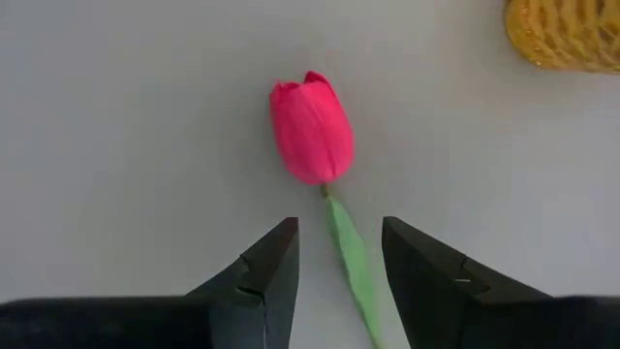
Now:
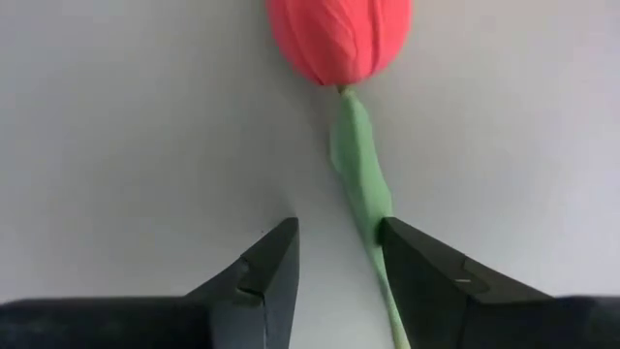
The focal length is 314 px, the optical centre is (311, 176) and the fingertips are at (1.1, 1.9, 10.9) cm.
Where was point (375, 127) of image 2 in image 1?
[349, 211]
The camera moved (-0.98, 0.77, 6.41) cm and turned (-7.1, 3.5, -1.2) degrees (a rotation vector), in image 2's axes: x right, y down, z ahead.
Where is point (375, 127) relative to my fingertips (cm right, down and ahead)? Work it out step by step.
In image 1: (349, 211)
Lens distortion: small
Corrected for the turn = (349, 211) rotated by (7.1, -3.5, 1.2) degrees = (329, 172)
Parallax in x = 329 - 375 = -46 px
Pixels from centre = 329 - 311 = 18 px
Depth = (focal length × move right - pixels from centre × move ahead) / parallax = (314 × (-0.98) - 18 × 6.41) / (-46) = (-307.72 - 115.38) / (-46) = -423.1 / (-46) = 9.2 cm
Right of the camera = (x - centre x) × depth / focal length = (375 - 311) × 9.2 / 314 = 1.9 cm
Down from the camera = (y - centre y) × depth / focal length = (127 - 176) × 9.2 / 314 = -1.4 cm
From the fingertips = (right, down, depth) - fingertips = (1.9, -1.4, 9.2) - (1.1, 1.9, 10.9) = (0.8, -3.3, -1.7) cm
Between the fingers? no
